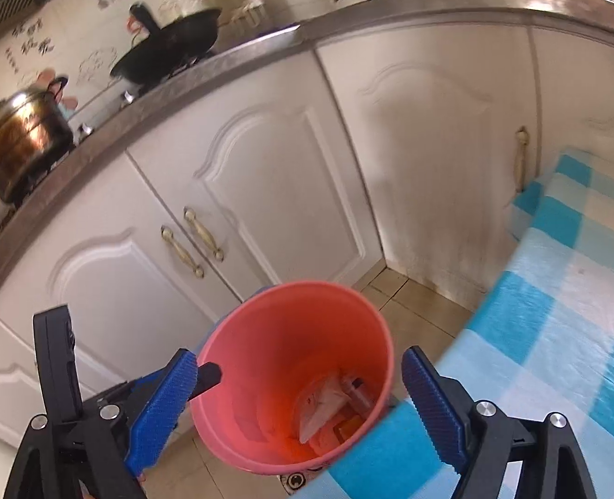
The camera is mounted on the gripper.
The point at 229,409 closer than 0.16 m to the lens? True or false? false
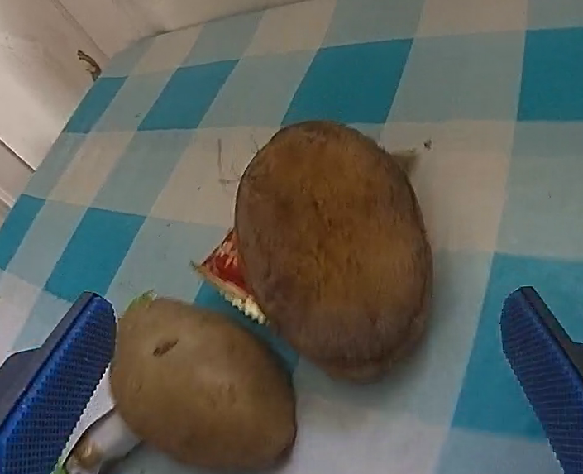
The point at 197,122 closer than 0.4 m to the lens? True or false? true
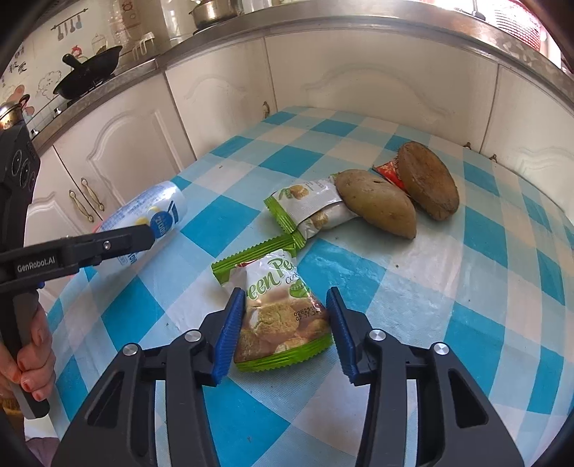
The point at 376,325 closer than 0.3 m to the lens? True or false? true
